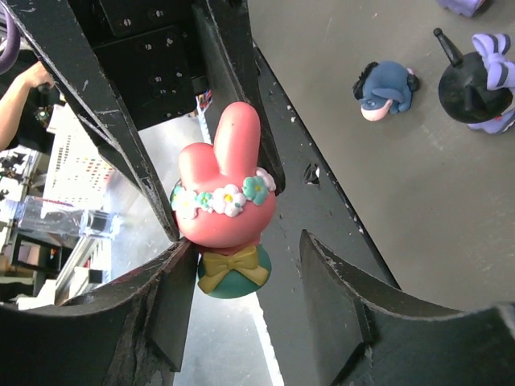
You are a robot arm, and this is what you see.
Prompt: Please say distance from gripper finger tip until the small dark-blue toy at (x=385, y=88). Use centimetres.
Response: 13.6

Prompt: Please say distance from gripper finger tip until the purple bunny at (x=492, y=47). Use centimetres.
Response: 14.0

